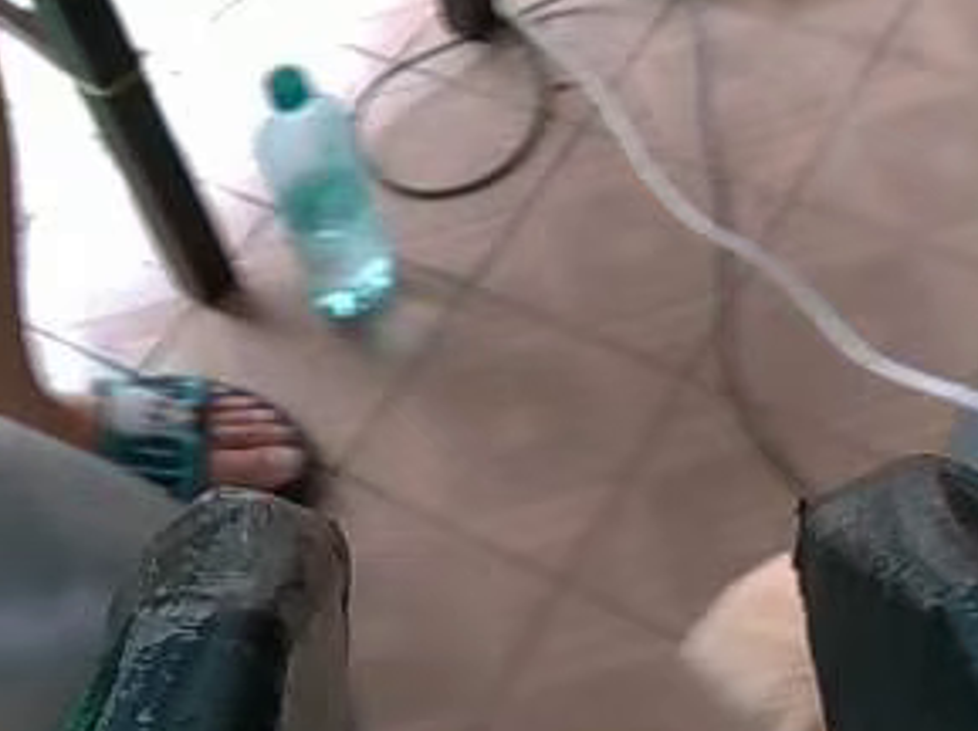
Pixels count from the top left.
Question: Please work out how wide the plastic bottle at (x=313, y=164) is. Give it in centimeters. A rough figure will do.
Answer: ~7 cm

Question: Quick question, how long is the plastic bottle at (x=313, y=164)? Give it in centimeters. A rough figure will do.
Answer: ~19 cm

